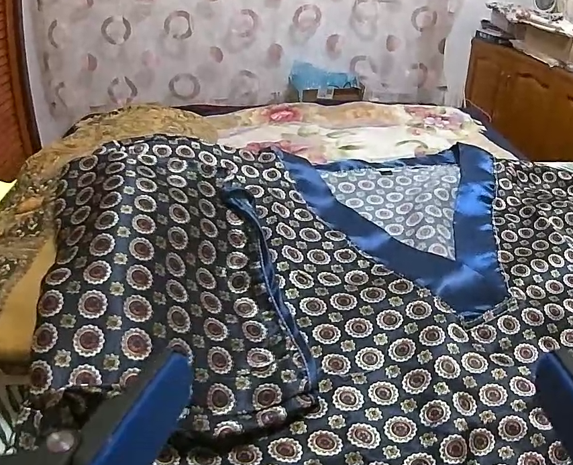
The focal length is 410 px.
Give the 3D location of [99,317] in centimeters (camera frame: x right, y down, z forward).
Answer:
(-9.3, 4.0, 18.5)

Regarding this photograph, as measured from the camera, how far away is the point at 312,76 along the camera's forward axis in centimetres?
198.0

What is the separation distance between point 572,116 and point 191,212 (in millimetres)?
1745

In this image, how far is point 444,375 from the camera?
0.662ft

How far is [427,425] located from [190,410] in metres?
0.116

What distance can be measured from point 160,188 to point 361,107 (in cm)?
128.6

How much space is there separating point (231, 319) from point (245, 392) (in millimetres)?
52

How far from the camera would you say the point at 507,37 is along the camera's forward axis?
1.756 meters

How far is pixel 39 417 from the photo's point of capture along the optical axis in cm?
14.1

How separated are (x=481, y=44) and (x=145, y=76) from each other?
182.9 cm

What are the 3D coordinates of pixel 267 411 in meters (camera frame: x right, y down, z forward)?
(-0.012, 0.087, 0.188)

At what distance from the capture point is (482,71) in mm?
2006

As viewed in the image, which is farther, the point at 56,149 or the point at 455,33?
the point at 455,33

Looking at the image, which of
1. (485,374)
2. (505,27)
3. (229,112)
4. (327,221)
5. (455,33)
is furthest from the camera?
(455,33)

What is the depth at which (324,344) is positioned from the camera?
232mm

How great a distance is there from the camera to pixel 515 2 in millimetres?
1907

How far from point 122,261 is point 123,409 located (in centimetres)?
14.3

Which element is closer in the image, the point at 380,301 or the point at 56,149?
the point at 380,301

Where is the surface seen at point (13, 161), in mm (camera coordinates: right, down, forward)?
(-802, -197, 990)

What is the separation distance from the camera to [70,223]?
0.241 m

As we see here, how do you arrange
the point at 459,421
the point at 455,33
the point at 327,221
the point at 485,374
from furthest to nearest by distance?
the point at 455,33 > the point at 327,221 > the point at 485,374 > the point at 459,421

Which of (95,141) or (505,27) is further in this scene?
(505,27)

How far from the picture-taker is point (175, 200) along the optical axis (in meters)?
0.272
